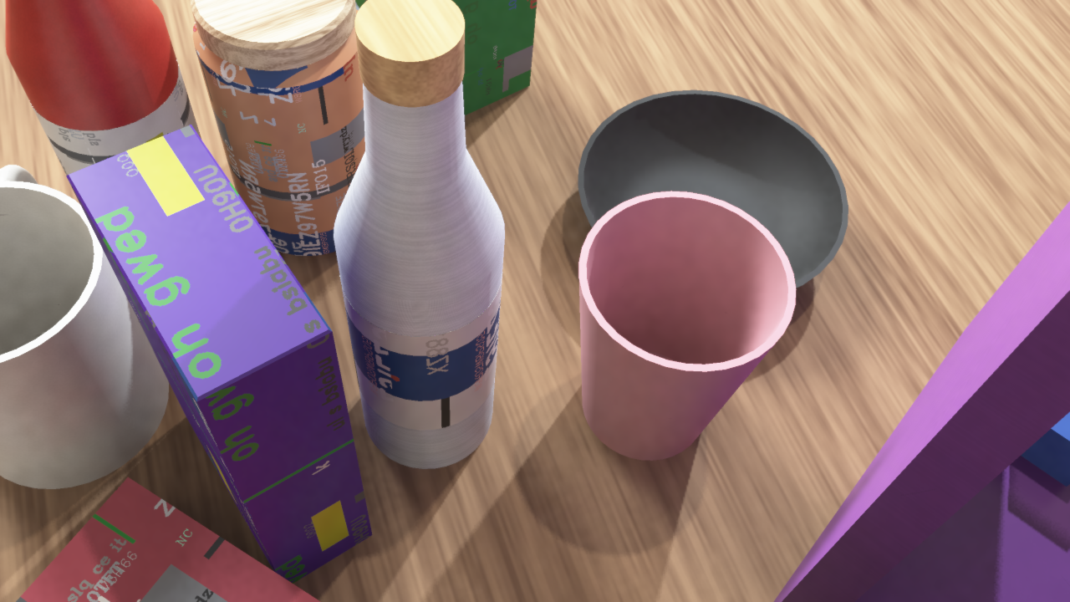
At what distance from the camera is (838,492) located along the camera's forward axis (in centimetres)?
45.5

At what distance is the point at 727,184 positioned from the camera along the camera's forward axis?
54.8cm

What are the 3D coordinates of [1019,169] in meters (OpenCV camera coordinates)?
(0.281, -0.076, 0.575)

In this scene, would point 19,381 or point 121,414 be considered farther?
point 121,414

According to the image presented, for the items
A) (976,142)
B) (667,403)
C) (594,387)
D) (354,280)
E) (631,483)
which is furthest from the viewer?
(976,142)

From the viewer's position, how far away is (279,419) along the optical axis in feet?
1.01

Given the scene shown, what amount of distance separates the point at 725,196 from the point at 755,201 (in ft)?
0.06

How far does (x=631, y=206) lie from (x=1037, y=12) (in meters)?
0.41

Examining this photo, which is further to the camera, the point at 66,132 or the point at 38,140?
the point at 38,140

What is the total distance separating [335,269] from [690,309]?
18.1cm

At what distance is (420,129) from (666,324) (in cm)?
21.4

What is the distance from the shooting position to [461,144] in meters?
0.30

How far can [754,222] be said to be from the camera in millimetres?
402

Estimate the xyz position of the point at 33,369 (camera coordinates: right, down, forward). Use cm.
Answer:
(-18.1, 2.5, 35.9)

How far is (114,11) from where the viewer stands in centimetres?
36.8

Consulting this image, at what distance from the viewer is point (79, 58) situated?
36.9 centimetres

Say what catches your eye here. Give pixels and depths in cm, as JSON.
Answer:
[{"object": "mug", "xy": [79, 365], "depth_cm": 37.5}, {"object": "box", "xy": [234, 344], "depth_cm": 28.3}]

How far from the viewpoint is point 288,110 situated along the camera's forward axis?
1.362 feet
